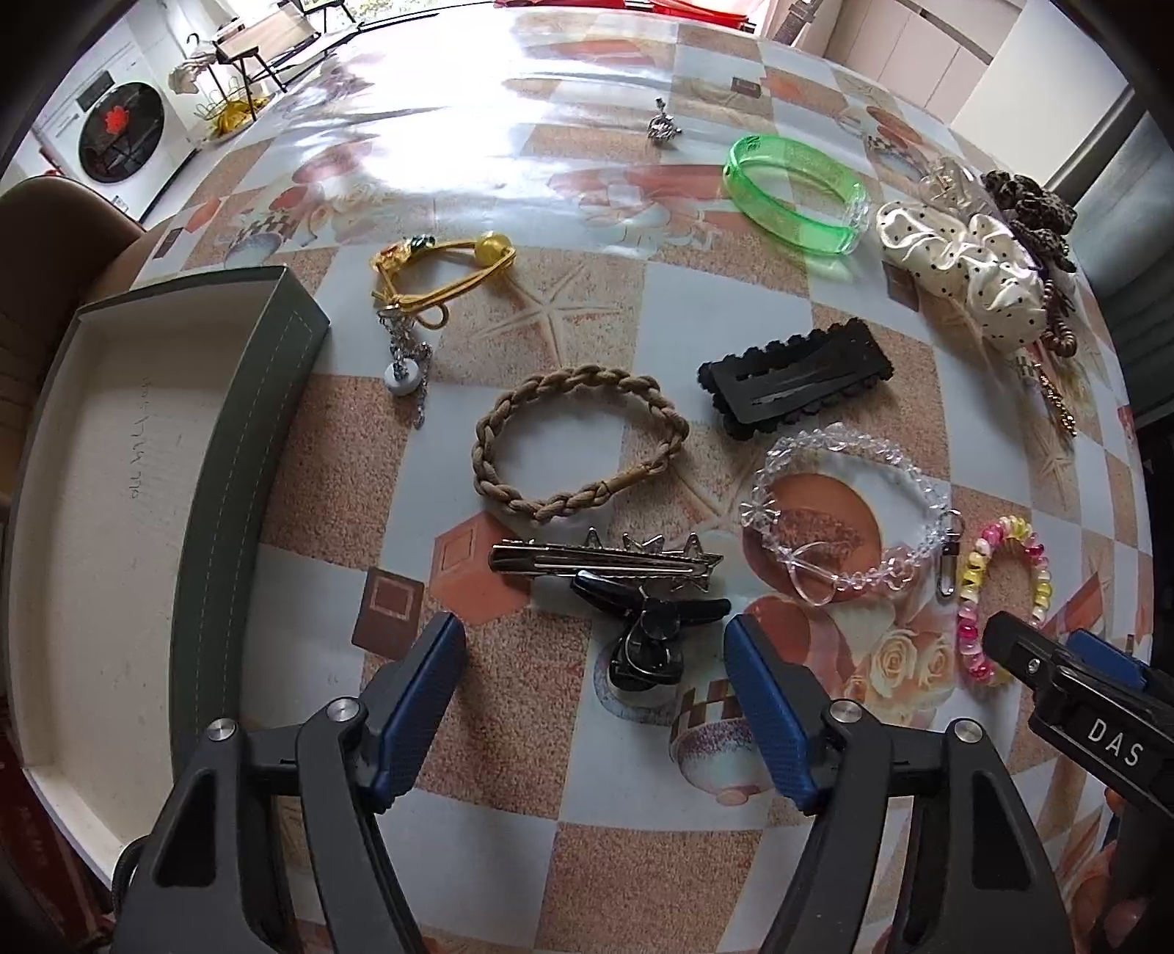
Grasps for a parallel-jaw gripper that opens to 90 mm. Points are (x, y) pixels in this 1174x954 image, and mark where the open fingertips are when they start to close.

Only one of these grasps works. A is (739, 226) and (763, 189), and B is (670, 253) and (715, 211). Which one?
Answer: A

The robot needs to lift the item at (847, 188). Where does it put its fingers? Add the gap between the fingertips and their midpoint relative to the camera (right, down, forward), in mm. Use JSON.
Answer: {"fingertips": [[726, 148], [865, 252]], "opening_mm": 87, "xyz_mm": [98, -147, 164]}

